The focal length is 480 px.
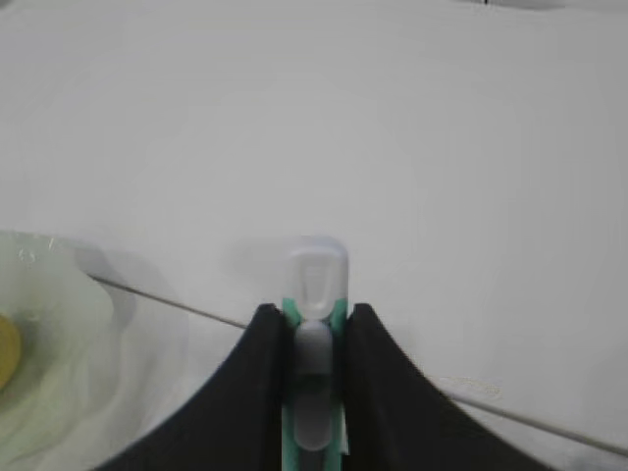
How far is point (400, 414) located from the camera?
2.84 inches

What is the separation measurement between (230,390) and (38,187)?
1.597 ft

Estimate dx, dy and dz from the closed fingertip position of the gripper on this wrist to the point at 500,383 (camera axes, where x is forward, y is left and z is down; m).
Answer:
(0.215, -0.129, 0.090)

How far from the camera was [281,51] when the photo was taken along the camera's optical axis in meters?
0.64

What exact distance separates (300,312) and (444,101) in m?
0.49

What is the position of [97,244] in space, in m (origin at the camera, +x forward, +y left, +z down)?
(0.435, 0.196, 0.025)

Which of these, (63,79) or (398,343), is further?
(63,79)

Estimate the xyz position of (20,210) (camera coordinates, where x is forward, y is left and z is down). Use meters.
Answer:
(0.466, 0.284, -0.006)

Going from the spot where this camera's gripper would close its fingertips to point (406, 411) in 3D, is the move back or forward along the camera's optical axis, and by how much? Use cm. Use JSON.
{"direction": "back", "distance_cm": 4.8}

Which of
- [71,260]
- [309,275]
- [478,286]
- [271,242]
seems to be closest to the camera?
[309,275]

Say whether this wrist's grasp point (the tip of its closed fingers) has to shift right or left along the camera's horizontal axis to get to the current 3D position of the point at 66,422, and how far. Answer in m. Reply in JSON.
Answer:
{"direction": "left", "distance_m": 0.167}

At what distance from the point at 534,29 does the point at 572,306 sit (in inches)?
16.62

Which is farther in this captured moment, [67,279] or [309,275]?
[67,279]

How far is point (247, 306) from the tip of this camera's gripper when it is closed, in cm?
27.5

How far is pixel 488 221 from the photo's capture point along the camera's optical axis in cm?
43.4

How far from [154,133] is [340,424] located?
47.9 centimetres

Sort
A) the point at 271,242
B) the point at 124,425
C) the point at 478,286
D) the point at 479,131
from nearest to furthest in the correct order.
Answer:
the point at 124,425, the point at 478,286, the point at 271,242, the point at 479,131

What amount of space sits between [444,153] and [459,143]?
24 mm

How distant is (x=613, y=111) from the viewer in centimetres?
52.3

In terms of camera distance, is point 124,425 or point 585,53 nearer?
point 124,425

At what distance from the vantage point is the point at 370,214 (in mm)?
447

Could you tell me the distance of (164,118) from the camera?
55.3 cm

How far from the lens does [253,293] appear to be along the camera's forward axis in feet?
1.29

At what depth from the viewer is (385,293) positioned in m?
0.39

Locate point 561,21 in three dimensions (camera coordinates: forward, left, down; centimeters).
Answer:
(64.9, -32.9, -26.2)

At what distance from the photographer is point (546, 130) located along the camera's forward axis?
51.1cm

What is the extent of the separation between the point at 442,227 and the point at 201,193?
0.758 ft
